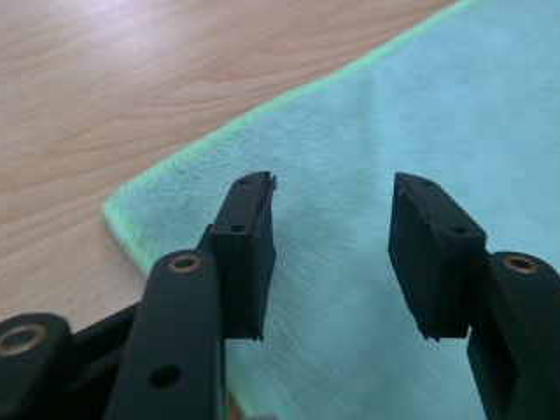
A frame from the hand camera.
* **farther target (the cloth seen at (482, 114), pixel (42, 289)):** the cloth seen at (482, 114)
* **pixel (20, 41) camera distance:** 0.159 metres
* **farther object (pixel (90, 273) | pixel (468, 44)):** pixel (468, 44)
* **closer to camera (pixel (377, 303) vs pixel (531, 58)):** pixel (377, 303)
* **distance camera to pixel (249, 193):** 0.090 metres
